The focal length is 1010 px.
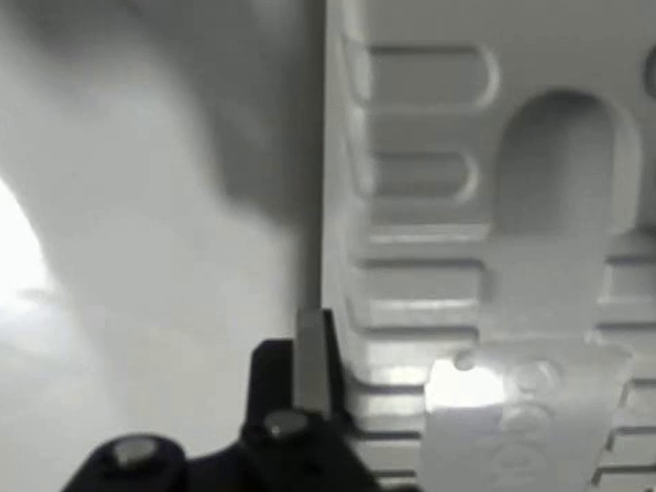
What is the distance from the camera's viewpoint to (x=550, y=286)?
5.62 inches

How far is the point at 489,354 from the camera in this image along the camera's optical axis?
0.147 metres

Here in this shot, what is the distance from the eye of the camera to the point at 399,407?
151 millimetres

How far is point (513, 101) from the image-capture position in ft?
0.426

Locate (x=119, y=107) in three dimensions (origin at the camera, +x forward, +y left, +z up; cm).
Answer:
(16.3, 3.4, 2.2)

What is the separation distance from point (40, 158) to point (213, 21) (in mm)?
36

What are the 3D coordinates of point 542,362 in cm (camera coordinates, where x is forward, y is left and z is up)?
(14.9, -3.1, -1.7)

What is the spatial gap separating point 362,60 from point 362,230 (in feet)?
0.075

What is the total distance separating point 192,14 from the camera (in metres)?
0.156

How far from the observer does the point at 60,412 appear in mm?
204

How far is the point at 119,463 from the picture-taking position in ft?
0.409

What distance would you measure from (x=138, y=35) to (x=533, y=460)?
0.090 meters

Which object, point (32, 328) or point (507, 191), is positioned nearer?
point (507, 191)

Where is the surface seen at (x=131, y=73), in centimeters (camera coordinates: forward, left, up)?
(16.0, 3.1, 2.7)

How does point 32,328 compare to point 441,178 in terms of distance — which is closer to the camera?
point 441,178

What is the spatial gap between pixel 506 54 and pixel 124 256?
3.35 inches

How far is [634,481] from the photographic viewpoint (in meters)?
0.163

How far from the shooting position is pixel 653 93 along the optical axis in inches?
5.19

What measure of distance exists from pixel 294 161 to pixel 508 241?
54 millimetres

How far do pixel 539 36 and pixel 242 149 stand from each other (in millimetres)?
64
